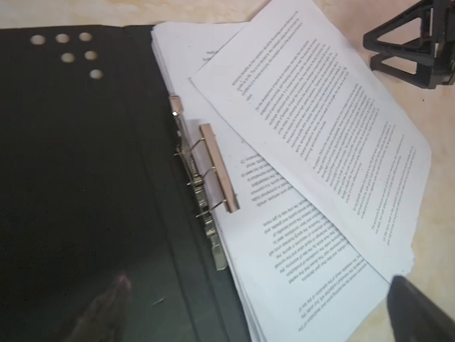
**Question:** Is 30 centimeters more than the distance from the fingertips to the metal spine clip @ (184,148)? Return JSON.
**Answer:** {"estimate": true}

